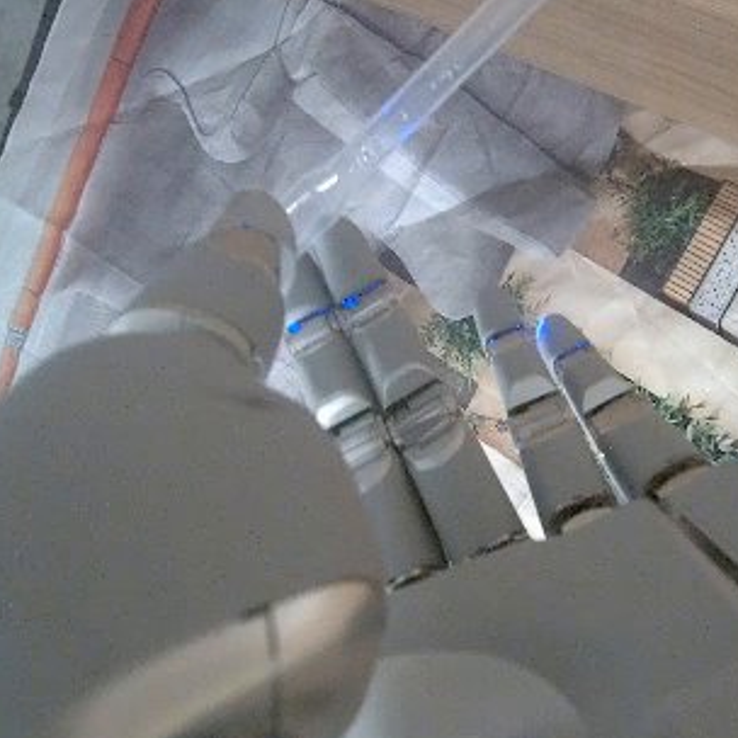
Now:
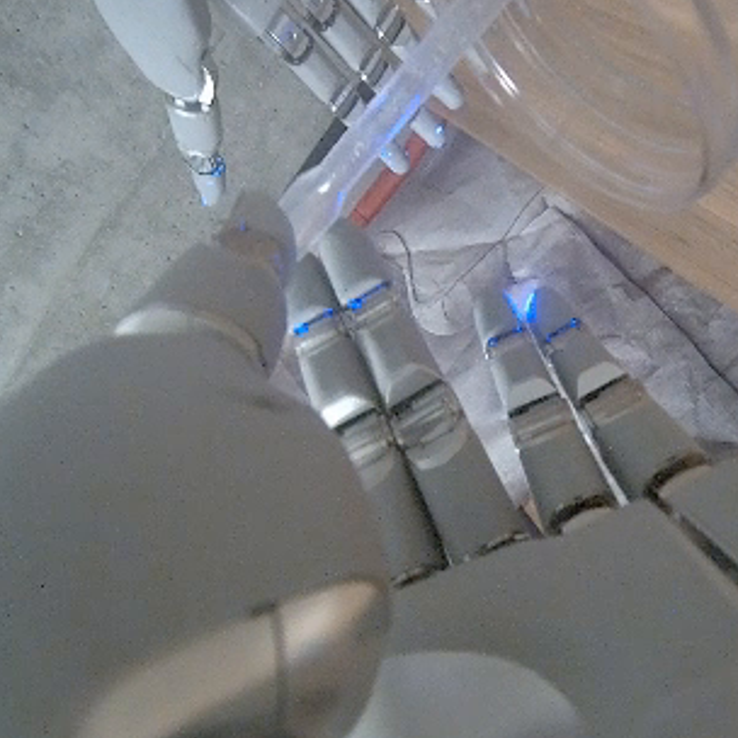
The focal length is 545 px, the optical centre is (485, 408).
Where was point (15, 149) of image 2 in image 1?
out of view
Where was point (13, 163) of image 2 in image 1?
out of view
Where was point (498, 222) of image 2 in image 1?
[265, 28]
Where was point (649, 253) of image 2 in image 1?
[412, 15]
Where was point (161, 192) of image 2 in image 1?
out of view
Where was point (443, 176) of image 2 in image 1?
out of view
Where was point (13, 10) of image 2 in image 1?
out of view
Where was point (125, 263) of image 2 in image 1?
out of view
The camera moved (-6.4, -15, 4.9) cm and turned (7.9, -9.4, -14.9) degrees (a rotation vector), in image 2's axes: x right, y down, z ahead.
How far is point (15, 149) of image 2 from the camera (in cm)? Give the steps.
Match in image 1: out of view, so can't triangulate
Depth by eye ≈ 60.2 cm
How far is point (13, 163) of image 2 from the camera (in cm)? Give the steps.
Match in image 1: out of view, so can't triangulate
Depth by eye ≈ 60.7 cm
